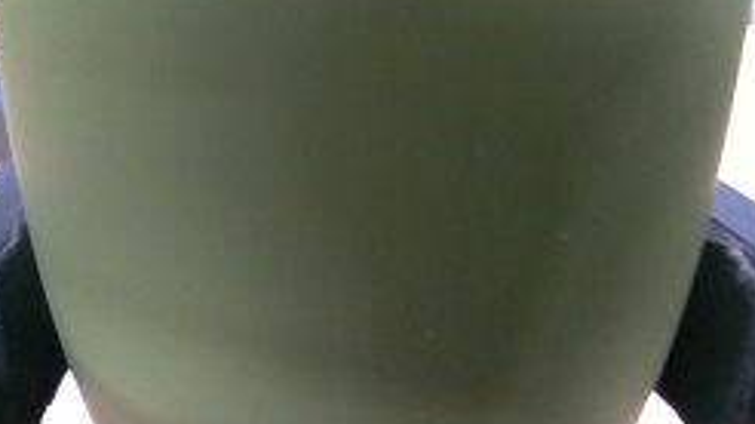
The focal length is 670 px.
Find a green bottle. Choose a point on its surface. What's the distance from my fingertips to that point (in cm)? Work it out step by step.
Where the fingertips would meet: pixel (337, 170), depth ≈ 11.2 cm
Green bottle: pixel (372, 118), depth ≈ 4.7 cm
Forward = object depth - fingertip depth = 4.7 - 11.2 = -6.5 cm
Right of the fingertips ≈ -0.3 cm
Down from the fingertips ≈ -0.7 cm
Straight-line distance = sqrt(forward^2 + right^2 + down^2) = sqrt((-6.5)^2 + (-0.3)^2 + (-0.7)^2) = 6.5 cm
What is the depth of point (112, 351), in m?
0.06
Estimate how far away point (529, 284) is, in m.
0.05
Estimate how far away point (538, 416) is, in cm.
6.1
